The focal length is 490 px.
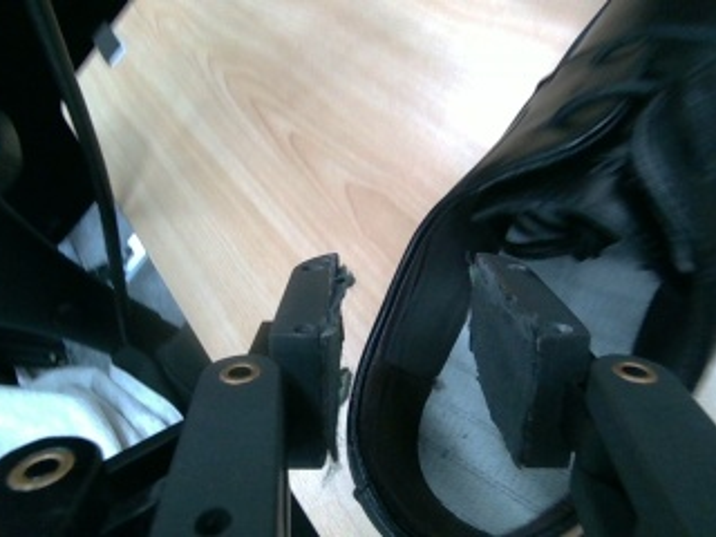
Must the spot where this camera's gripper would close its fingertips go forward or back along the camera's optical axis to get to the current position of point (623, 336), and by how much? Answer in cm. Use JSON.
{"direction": "forward", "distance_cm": 7.4}

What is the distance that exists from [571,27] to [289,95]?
16.6cm

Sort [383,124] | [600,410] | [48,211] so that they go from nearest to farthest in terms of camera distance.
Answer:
[600,410]
[383,124]
[48,211]

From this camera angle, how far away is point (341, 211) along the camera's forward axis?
0.267 metres

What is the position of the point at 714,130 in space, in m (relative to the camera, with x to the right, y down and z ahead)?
(0.090, -0.035, 0.120)

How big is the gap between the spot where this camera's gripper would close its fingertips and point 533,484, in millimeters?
121

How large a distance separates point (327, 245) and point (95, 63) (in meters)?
0.326

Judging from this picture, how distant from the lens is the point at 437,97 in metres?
0.256

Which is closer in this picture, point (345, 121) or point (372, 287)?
point (372, 287)

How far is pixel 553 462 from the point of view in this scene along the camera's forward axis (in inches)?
3.13

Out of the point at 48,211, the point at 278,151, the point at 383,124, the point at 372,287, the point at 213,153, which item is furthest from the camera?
the point at 48,211

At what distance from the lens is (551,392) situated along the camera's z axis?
75mm

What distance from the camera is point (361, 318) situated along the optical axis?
0.800 feet

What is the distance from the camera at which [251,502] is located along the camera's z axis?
0.049m

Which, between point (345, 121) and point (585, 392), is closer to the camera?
point (585, 392)

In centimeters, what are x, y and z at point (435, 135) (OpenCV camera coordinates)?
(4.0, -6.9, 25.1)

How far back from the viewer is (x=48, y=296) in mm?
386

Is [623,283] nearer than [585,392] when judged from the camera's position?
No

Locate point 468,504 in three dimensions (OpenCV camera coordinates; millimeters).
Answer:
(45, 95, 195)

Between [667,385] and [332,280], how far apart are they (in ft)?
0.189

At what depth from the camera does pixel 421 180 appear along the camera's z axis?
0.248 metres

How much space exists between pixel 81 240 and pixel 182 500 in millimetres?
1525

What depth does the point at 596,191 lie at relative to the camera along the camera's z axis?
4.93 inches

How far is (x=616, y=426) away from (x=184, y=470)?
51 millimetres

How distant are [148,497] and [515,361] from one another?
0.059 m

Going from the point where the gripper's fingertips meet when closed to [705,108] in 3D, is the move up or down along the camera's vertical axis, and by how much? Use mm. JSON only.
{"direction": "up", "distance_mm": 47}

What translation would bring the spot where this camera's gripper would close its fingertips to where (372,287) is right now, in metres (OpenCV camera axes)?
(-0.004, 0.003, 0.134)
